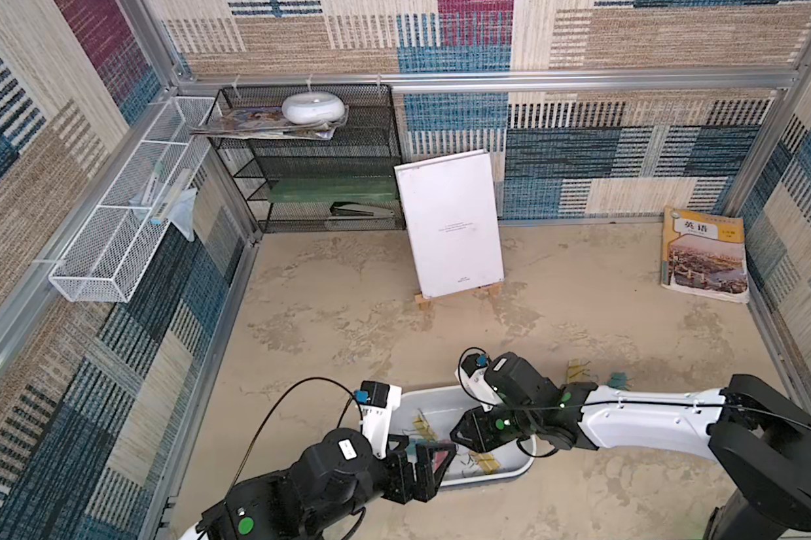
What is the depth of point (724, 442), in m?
0.462
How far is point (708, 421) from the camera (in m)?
0.492
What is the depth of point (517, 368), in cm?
67.7
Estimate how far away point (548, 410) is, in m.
0.687
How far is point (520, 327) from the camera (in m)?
1.039
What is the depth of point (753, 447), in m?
0.460
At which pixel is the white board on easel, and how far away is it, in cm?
(455, 236), 95.9 cm
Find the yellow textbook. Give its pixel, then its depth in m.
(703, 253), 1.148 m
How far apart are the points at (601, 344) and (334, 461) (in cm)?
65.5
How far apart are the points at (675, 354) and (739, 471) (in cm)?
57.0
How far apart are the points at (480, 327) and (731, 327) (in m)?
0.528
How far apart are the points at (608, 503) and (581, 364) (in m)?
0.250
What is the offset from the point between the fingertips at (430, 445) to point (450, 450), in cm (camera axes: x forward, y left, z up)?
-4.4, -3.1, 0.8
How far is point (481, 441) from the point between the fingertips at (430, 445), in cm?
7.8
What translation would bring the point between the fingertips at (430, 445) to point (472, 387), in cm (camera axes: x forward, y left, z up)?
8.3, -6.0, 6.4
